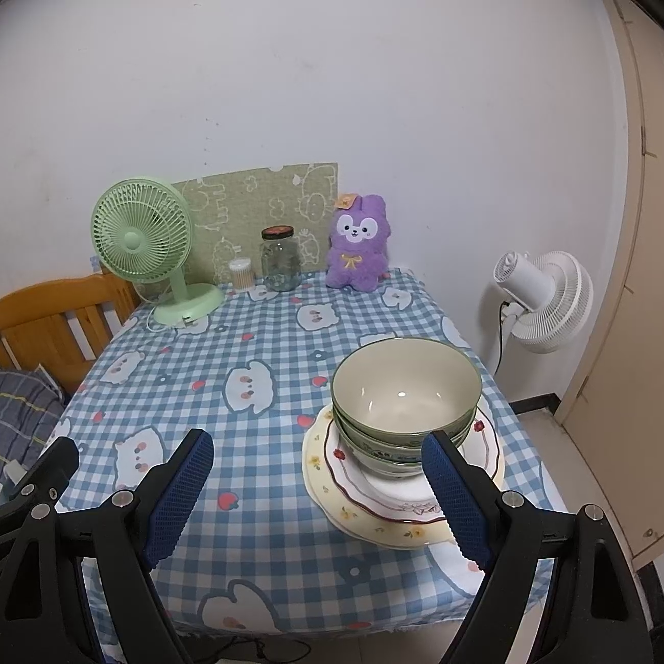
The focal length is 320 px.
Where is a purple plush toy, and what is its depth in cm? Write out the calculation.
Position in the image: (357, 257)
Opposite edges: (330, 239), (386, 244)
Span in pixels = √((386 − 330)² + (244 − 239)²) = 56 px
Real span ≈ 12.3 cm
Distance from the camera = focal length × real span ÷ span in pixels = 320 × 12.3 ÷ 56 = 70.3 cm
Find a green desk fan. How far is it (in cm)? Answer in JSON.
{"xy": [141, 220], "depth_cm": 45.1}
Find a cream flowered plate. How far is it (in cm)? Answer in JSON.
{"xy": [345, 515], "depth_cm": 24.6}
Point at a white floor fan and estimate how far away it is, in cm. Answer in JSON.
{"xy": [549, 289], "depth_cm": 61.8}
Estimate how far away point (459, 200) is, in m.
0.69
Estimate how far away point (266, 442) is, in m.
0.37
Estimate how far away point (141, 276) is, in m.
0.54
